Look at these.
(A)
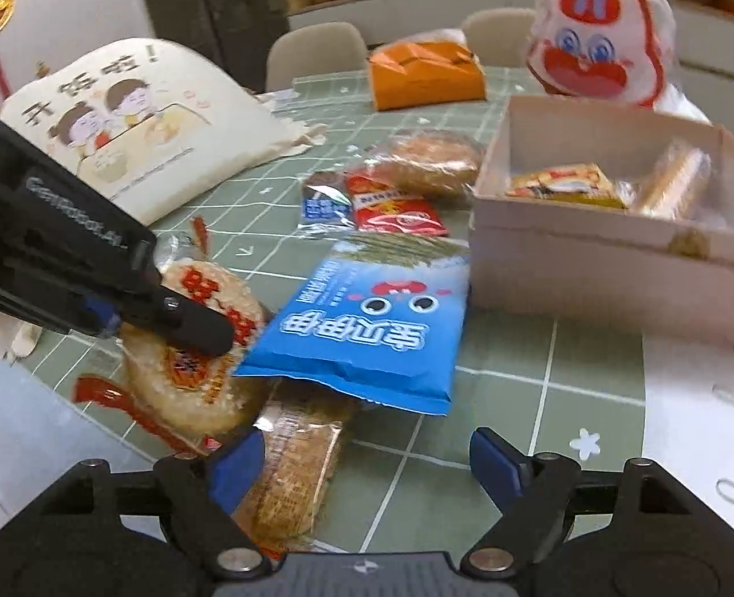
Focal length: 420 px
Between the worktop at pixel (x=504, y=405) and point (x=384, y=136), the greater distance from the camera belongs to point (x=384, y=136).
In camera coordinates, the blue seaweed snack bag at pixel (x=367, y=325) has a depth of 19 cm.
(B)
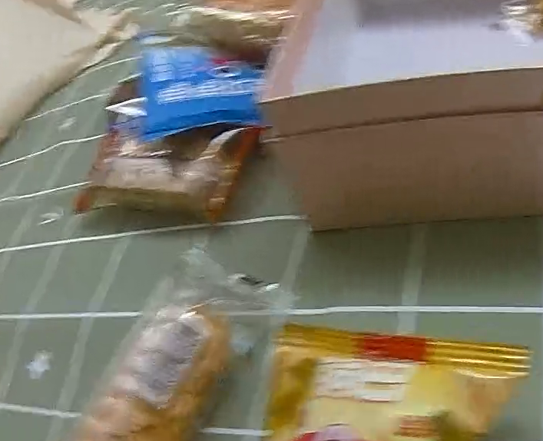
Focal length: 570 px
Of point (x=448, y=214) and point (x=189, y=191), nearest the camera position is point (x=448, y=214).
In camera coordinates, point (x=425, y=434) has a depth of 12 cm.
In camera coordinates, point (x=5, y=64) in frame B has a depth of 45 cm.
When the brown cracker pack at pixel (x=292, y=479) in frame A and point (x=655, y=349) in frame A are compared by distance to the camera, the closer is the brown cracker pack at pixel (x=292, y=479) in frame A.
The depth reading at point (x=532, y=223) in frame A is 18 cm.
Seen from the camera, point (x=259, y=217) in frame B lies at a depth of 26 cm.
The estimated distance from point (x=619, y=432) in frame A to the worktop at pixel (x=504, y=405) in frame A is 5 cm.
